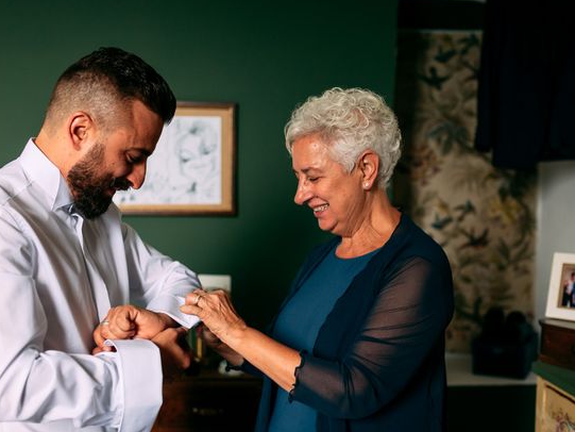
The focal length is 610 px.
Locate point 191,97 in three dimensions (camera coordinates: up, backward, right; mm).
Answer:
(574, -2925, -463)

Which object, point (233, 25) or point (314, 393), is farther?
point (233, 25)

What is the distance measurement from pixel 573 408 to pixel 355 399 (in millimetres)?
1009

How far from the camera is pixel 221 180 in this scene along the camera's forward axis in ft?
9.62

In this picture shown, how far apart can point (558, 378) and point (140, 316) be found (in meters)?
1.46

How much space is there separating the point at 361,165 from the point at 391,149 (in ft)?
0.31

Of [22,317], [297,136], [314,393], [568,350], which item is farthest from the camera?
[568,350]

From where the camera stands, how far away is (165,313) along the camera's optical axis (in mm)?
1517

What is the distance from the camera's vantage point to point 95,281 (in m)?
1.42

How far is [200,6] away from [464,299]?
7.33 feet

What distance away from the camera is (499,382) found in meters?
3.24

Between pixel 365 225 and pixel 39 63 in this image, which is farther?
pixel 39 63

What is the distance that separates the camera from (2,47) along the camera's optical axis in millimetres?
2815

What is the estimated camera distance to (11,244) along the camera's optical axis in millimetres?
1133

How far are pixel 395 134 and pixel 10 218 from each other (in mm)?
1014

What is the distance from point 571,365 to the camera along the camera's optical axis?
2118 mm

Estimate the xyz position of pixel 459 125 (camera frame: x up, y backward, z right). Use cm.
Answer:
(54, -361, 102)

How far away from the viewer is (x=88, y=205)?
1.37 meters

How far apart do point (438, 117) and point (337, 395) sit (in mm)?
2519

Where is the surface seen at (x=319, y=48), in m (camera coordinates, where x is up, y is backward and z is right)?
(0.82, -2.98, 0.16)

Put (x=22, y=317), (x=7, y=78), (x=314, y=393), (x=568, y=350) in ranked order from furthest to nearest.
(x=7, y=78) > (x=568, y=350) > (x=314, y=393) > (x=22, y=317)

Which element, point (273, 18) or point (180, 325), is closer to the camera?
point (180, 325)

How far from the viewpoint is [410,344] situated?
1443 mm
